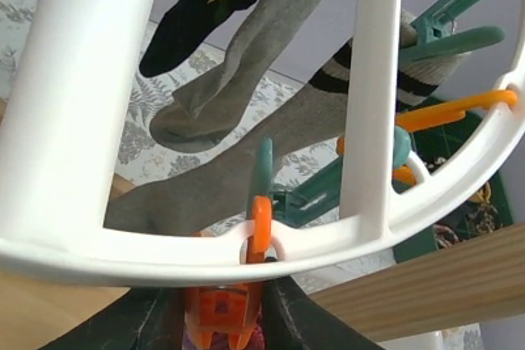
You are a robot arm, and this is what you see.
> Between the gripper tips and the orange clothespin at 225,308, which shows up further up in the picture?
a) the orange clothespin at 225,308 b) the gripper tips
b
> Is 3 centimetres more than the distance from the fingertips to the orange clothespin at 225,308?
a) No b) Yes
b
